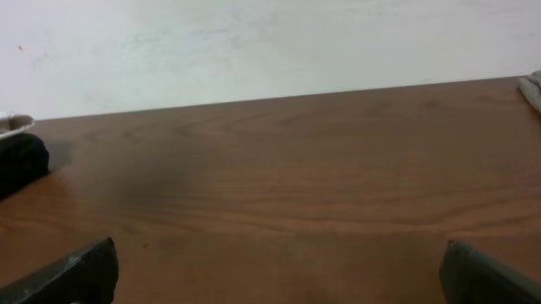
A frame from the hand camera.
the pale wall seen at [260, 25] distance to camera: 56.5 centimeters
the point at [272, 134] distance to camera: 51.4 centimeters
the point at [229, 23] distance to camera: 57.3 centimeters
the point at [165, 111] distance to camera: 67.8 centimeters
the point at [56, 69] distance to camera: 69.4 centimeters
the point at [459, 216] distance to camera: 30.7 centimeters
